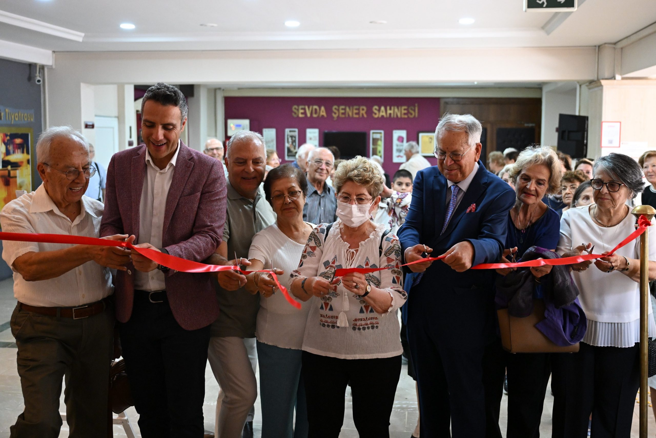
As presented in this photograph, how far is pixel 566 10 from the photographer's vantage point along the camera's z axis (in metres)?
5.12

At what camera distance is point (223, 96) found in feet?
47.6

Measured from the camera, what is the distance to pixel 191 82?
923 centimetres

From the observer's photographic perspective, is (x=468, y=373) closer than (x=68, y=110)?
Yes

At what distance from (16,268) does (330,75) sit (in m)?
7.16

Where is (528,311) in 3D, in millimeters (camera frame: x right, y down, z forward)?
(934, 431, 2545)

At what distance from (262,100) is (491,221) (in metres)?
12.8

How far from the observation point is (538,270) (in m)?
2.50

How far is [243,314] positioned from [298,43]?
21.5 ft

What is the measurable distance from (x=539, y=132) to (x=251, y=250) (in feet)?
43.0

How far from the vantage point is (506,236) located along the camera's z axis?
2.64m

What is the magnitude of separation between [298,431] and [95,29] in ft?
23.7

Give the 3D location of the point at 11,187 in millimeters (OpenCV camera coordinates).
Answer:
(-4742, -476, 8203)

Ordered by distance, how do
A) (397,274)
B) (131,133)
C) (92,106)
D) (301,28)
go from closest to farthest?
(397,274) → (301,28) → (92,106) → (131,133)

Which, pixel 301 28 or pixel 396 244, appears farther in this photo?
pixel 301 28

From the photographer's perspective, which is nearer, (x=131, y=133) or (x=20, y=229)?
(x=20, y=229)

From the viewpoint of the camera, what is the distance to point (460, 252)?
2285 mm

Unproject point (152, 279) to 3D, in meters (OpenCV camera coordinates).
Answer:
(-0.80, 0.27, 2.49)

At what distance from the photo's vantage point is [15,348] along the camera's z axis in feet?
16.7

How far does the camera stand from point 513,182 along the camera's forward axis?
2.86m

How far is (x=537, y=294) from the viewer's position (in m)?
2.61

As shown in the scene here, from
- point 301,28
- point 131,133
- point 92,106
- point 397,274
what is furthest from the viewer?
point 131,133

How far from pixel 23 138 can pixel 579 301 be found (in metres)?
8.54
